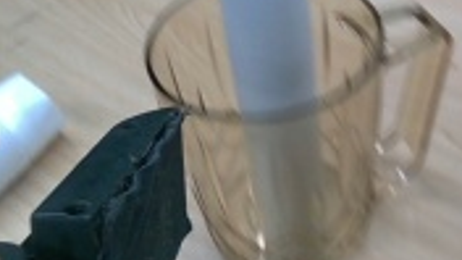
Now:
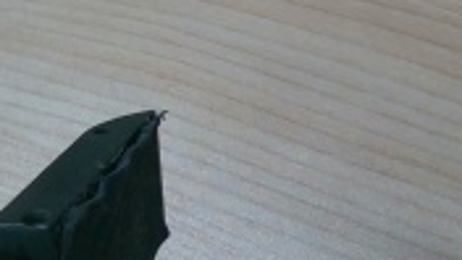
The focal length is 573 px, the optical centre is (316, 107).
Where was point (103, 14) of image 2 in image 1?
out of view
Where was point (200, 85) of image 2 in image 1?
out of view
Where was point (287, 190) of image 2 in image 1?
out of view
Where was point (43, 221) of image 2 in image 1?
on the gripper
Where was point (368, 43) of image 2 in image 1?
out of view
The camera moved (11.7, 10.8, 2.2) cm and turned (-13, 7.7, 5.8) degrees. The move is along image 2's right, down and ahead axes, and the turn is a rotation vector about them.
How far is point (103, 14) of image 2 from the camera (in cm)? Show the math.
Match in image 1: out of view, so can't triangulate
Depth ≈ 17.7 cm
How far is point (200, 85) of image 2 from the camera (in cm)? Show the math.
Match in image 1: out of view, so can't triangulate
Depth ≈ 16.2 cm
